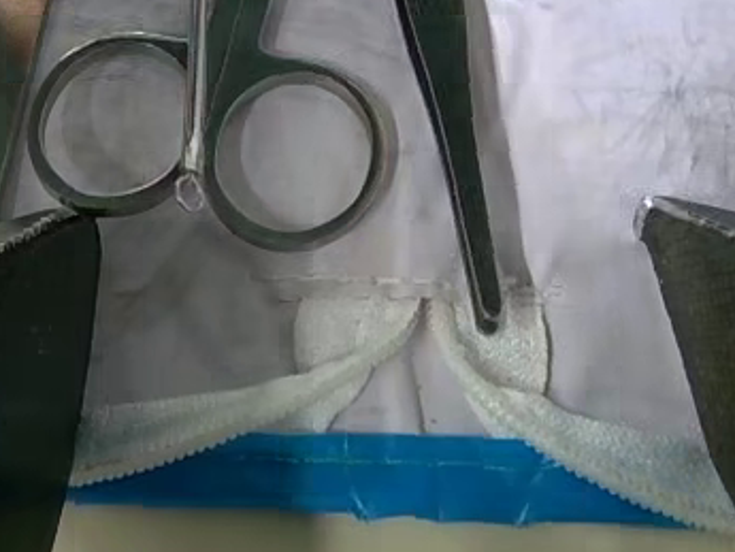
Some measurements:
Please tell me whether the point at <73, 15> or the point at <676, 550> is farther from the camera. point at <73, 15>
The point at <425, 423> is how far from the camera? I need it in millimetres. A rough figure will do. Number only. 99
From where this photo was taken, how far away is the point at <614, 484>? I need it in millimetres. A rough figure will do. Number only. 96
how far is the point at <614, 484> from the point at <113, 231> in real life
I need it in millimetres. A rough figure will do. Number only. 66
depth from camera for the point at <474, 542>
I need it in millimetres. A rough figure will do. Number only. 96
